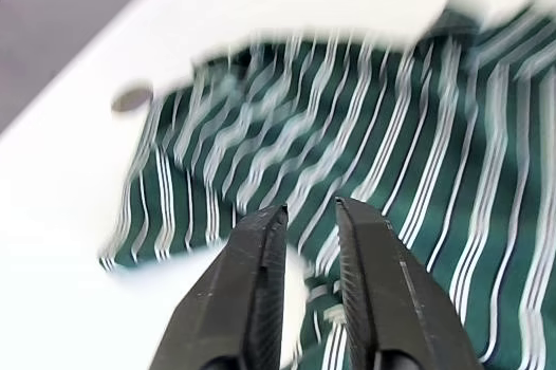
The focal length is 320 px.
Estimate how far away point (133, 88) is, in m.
0.398
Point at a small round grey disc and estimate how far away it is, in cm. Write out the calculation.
Location: (136, 95)
Edge pixels: (112, 108), (151, 89)
Size in pixels = sqrt((151 - 112)**2 + (108 - 89)**2) = 43 px
Actual size ~ 5.1 cm
Depth = focal length * actual size / size in pixels = 320 * 5.1 / 43 = 38.0 cm
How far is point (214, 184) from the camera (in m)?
0.285
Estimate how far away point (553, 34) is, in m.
0.294
